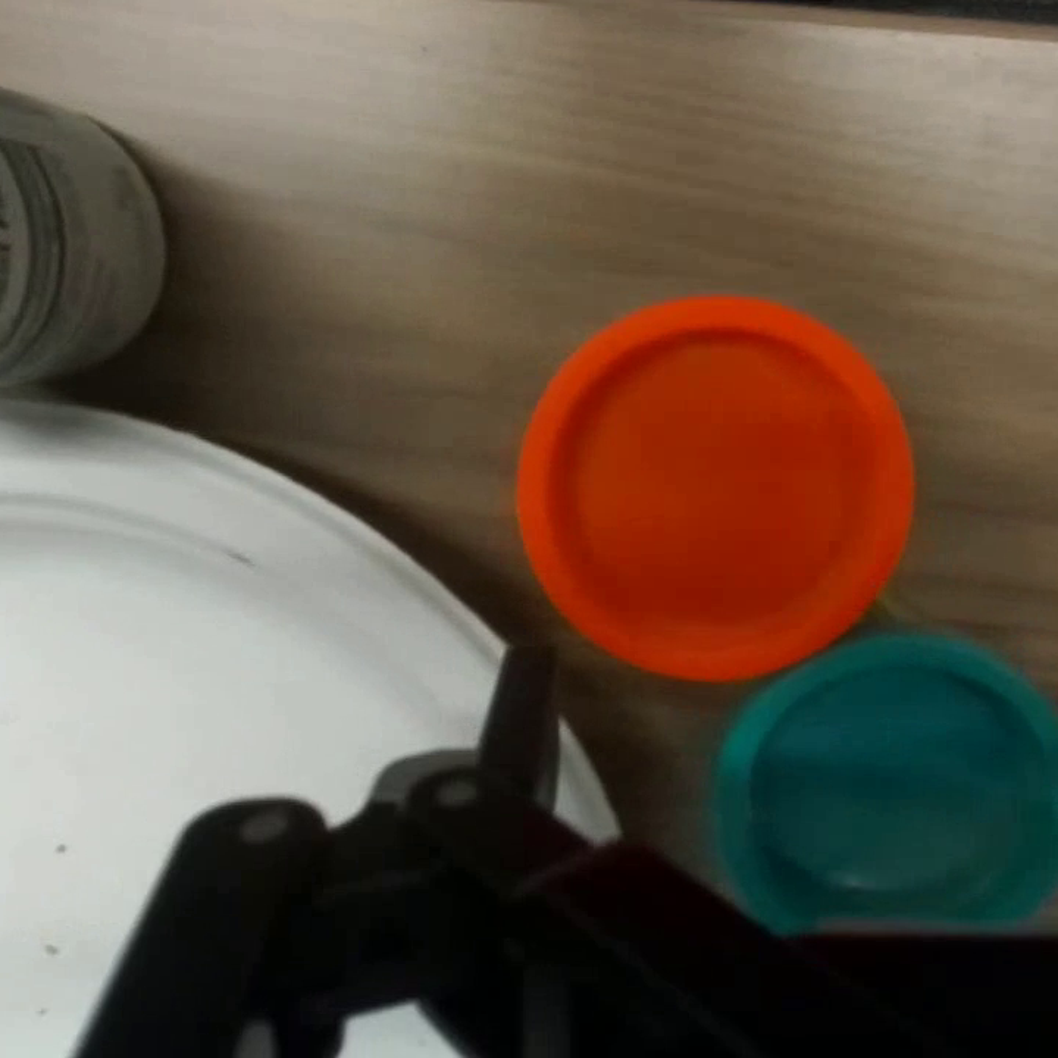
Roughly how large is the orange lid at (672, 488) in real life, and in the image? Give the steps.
Real size ~ 5.2 cm
Opposite edges: (517, 488), (913, 488)
Apparent size = 913 - 517 = 396 px
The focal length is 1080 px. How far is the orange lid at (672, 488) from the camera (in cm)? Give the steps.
Distance = focal length * real size / apparent size = 1080 * 5.2 / 396 = 14.2 cm
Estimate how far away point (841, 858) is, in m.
0.16
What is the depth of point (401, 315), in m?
0.19
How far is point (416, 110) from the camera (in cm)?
18.3
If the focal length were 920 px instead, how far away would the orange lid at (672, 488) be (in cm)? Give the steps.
Distance = focal length * real size / apparent size = 920 * 5.2 / 396 = 12.1 cm
